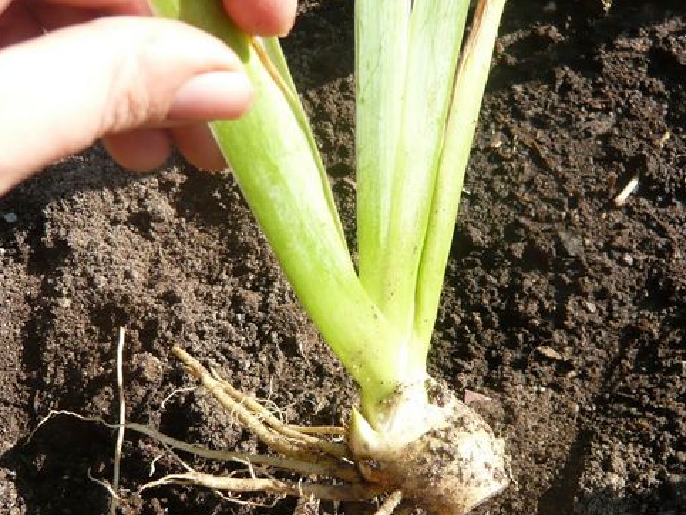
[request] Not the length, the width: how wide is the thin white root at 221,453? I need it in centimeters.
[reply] 0.2 cm.
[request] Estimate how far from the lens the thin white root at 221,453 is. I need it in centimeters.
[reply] 27.7 cm.
